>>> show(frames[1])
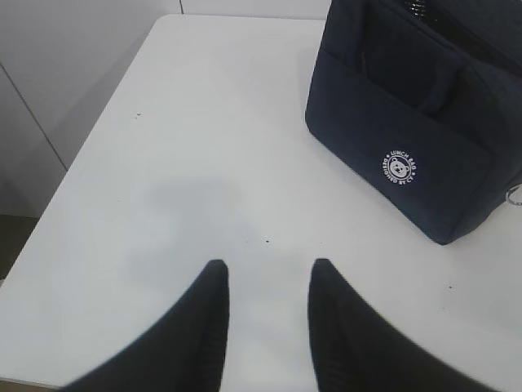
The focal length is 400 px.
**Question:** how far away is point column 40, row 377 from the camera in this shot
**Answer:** 30.1 cm

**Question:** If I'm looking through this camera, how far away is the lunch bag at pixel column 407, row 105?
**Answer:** 33.2 cm

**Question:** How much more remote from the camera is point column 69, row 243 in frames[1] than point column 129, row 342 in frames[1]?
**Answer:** 6.1 cm

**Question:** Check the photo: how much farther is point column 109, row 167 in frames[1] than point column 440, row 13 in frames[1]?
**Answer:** 10.8 cm

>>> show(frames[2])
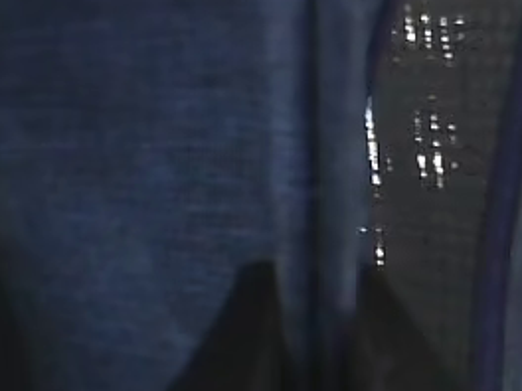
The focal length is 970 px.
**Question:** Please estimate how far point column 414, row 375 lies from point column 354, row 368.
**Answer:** 0.6 cm

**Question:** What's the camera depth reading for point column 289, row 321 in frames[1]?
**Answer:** 32.6 cm

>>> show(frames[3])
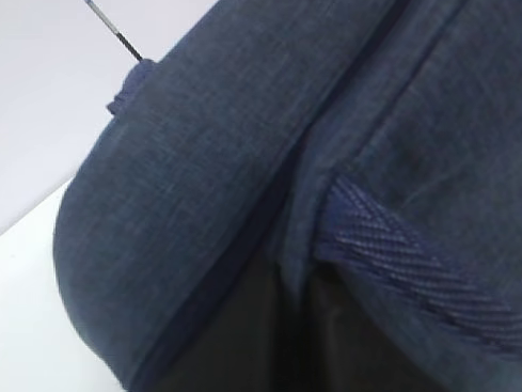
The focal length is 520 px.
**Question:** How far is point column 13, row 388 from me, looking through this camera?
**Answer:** 36.5 cm

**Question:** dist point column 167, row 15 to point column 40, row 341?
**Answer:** 24.9 cm

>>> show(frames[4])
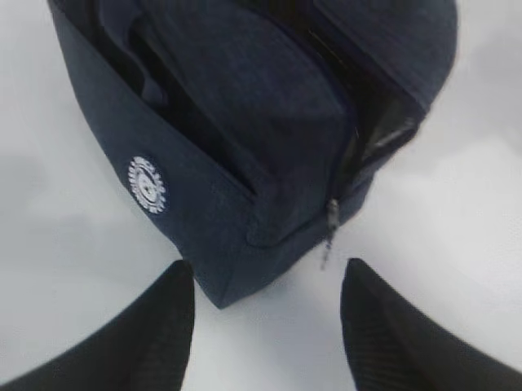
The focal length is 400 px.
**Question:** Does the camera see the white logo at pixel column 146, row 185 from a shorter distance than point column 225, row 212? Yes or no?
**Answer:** no

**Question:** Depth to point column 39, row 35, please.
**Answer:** 34.7 cm

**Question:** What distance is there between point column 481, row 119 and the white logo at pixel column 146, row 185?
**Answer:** 31.6 cm

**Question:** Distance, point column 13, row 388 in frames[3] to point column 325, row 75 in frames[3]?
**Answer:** 34.4 cm

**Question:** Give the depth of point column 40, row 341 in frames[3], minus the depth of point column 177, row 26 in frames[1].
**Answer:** -24.4 cm

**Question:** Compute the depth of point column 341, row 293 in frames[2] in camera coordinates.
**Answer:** 10.8 cm

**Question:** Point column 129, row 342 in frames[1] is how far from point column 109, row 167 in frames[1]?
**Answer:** 19.6 cm

